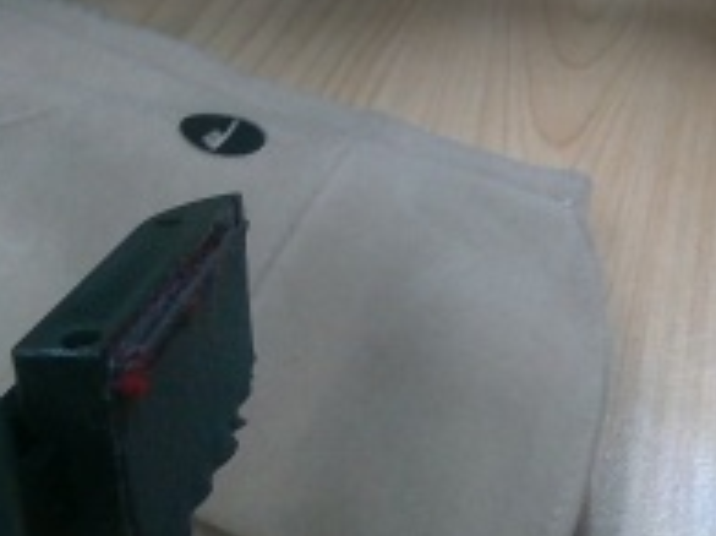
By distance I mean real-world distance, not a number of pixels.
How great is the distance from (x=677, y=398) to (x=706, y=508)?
0.021 meters

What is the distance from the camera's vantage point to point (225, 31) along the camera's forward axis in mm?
212

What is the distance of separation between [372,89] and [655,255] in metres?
0.080

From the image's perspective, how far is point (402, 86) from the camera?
0.199 m

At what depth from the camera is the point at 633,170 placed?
180mm

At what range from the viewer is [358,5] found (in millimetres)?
219

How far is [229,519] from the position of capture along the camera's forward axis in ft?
0.340

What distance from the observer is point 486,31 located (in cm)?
21.2

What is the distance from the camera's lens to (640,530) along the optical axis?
132 mm

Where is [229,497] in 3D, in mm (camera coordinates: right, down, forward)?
(-16, 29, 104)

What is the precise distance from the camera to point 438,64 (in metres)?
0.204

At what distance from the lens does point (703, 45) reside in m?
0.207

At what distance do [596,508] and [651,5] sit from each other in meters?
0.149

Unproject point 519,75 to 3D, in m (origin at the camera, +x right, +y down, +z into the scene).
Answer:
(0.042, -0.050, 0.201)

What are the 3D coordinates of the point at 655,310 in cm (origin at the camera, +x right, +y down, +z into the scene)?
(6.1, 0.9, 15.8)
